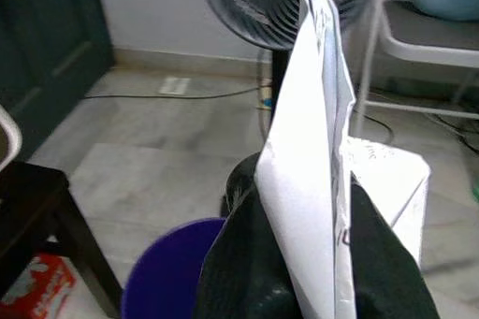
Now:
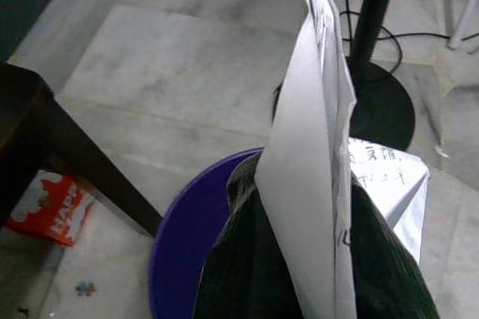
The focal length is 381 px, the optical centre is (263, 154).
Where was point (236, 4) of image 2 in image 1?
[191, 138]
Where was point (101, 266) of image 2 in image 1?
out of view
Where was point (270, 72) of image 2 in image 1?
[217, 186]
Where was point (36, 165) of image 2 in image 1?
[53, 226]
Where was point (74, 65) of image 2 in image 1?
hidden
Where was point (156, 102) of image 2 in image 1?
[126, 212]
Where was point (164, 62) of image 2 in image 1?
[133, 182]
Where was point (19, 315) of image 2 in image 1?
out of view
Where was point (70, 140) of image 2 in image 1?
[73, 214]
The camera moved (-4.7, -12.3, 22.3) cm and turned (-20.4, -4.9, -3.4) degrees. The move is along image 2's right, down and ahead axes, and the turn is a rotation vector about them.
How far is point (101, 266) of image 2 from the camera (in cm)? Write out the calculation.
Match in image 1: out of view, so can't triangulate
Depth by eye ~ 67.9 cm
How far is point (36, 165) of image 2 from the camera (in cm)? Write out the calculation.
Match in image 1: (53, 226)
Lens distortion: small
Without the rotation = (53, 226) rotated by (20.4, 4.9, 3.4) degrees = (94, 77)
Disparity in y = 77 - 165 = -88 px
Pixels from centre = 77 - 154 = -77 px
Depth = (focal length * move down - pixels from centre * move ahead) / disparity = (381 * (-12.3) - (-77) * 22.3) / (-88) = (-4686.3 - (-1717.1)) / (-88) = -2969.2 / (-88) = 33.7 cm
